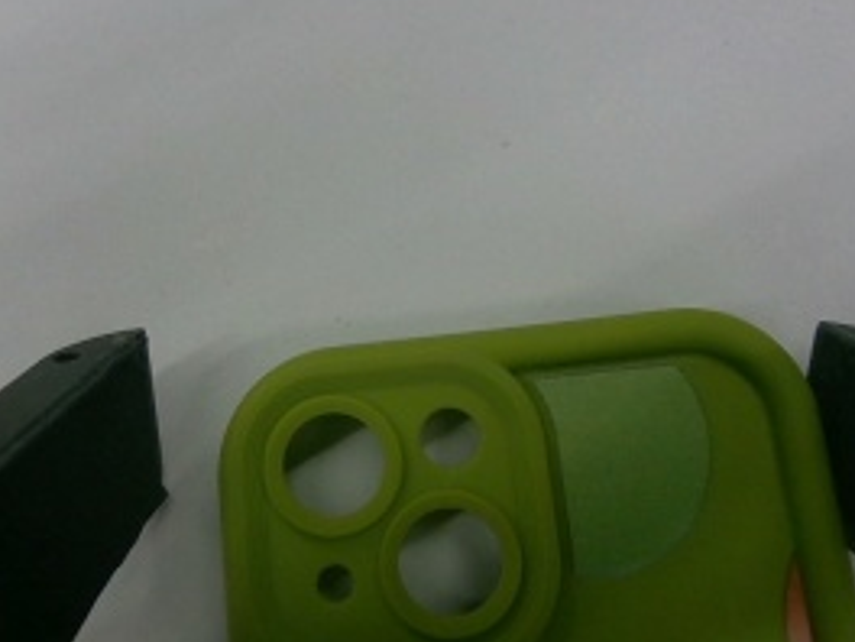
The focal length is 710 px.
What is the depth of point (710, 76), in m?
0.11
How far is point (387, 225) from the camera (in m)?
0.11
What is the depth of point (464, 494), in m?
0.09
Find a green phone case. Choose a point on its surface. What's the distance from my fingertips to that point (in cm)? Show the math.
Where the fingertips would meet: pixel (479, 352), depth ≈ 11.4 cm
Green phone case: pixel (574, 530), depth ≈ 8.8 cm
Forward = object depth - fingertip depth = 8.8 - 11.4 = -2.6 cm
Right of the fingertips ≈ 1.0 cm
Down from the fingertips ≈ 2.1 cm
Distance = √(forward² + right² + down²) = √((-2.6)² + 1.0² + 2.1²) = 3.5 cm
